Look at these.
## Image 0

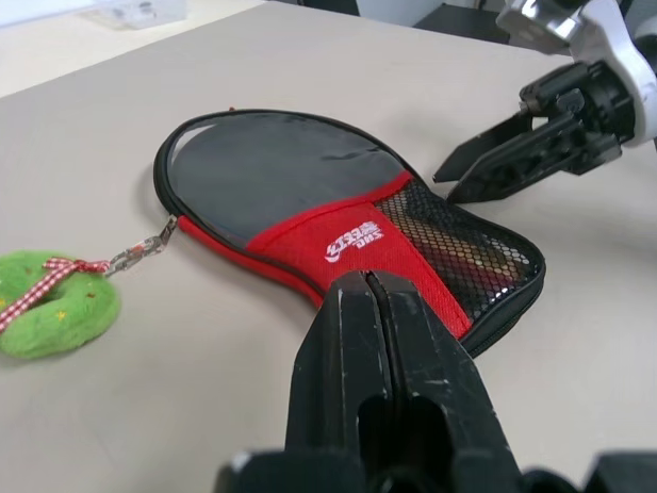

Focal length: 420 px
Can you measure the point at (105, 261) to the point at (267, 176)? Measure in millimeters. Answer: 119 mm.
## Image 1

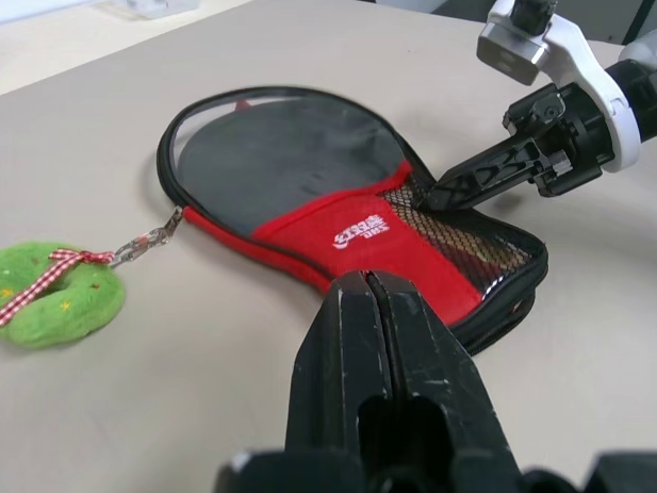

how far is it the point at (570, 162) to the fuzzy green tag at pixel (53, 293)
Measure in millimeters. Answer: 291 mm.
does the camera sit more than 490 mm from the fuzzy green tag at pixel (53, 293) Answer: No.
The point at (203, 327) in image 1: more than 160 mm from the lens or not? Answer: Yes.
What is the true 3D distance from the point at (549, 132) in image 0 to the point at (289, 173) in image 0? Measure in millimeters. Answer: 169 mm.
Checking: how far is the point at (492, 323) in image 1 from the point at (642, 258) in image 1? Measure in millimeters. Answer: 135 mm.
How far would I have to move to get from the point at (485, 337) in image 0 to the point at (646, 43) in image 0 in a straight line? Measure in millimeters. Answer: 185 mm.
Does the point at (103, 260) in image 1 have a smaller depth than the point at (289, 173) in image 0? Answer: Yes.
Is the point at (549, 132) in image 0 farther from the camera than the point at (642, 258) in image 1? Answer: No.
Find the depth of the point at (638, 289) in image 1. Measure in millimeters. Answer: 247 mm.
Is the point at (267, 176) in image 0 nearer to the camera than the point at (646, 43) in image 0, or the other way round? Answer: The point at (646, 43) in image 0.
